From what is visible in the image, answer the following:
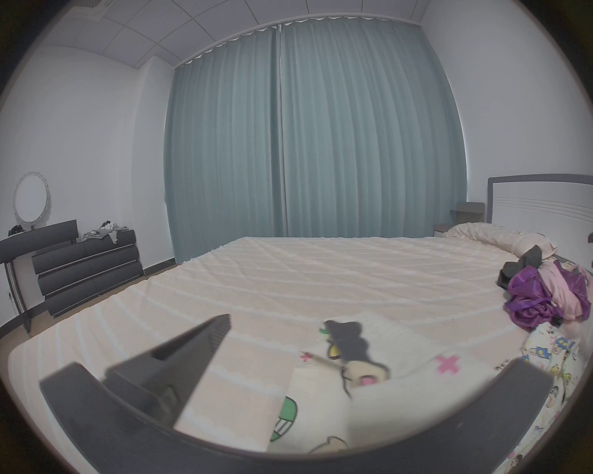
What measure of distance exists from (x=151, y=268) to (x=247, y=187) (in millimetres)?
1525

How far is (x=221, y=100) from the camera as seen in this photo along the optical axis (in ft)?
4.18

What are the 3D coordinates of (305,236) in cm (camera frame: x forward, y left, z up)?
(138.9, -8.2, 0.5)

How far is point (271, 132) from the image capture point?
125.6cm

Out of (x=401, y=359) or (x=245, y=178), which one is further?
(x=245, y=178)

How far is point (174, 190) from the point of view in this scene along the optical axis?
1601 mm

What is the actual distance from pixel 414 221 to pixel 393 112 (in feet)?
3.15

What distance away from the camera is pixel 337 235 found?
1.33 meters

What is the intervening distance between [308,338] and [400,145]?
1.51 m

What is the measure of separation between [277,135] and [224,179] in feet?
2.14

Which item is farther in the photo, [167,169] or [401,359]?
[167,169]

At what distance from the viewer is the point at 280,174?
1.32m

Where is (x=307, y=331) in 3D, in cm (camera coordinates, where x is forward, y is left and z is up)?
(26.4, -2.2, -17.1)

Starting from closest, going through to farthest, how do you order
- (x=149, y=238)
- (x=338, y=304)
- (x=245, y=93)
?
(x=338, y=304), (x=245, y=93), (x=149, y=238)

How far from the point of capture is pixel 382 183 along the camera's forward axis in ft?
3.84

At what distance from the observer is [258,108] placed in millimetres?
1228

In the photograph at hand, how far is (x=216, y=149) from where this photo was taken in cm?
139.4

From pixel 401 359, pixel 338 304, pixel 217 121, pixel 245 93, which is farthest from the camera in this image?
pixel 217 121

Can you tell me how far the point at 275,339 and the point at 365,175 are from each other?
4.281 ft

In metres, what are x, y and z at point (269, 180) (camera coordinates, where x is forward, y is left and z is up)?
(1.345, 0.228, 0.496)

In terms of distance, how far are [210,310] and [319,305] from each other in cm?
25.3

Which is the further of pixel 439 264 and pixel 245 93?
pixel 245 93

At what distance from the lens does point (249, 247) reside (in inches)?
35.15
